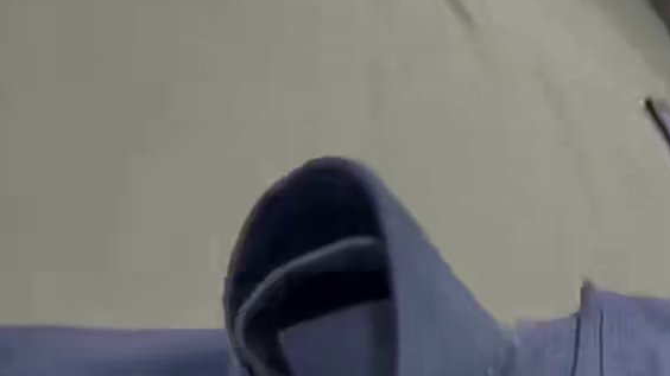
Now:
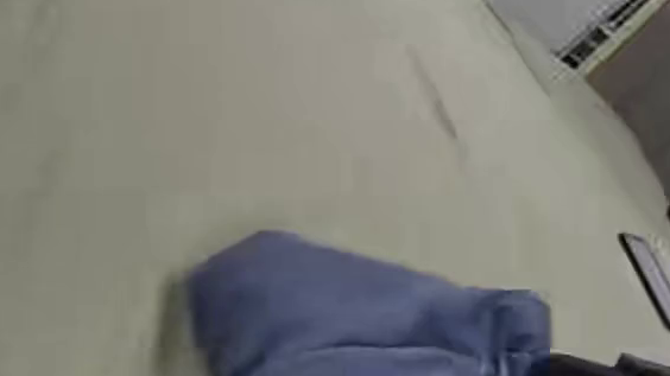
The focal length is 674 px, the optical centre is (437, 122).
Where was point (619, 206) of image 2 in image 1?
[643, 74]
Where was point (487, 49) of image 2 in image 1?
out of view
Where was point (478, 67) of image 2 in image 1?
out of view
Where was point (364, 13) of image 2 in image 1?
out of view
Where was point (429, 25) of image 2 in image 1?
out of view
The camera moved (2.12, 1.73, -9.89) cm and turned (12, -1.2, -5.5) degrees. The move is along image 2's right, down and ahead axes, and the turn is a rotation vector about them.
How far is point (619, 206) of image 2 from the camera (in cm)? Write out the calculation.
Match in image 1: (643, 74)
Lens distortion: too large to triangulate
Depth by eye: about 101.9 cm
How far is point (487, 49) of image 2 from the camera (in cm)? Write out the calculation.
Match in image 1: out of view, so can't triangulate
Depth by eye: about 109.4 cm
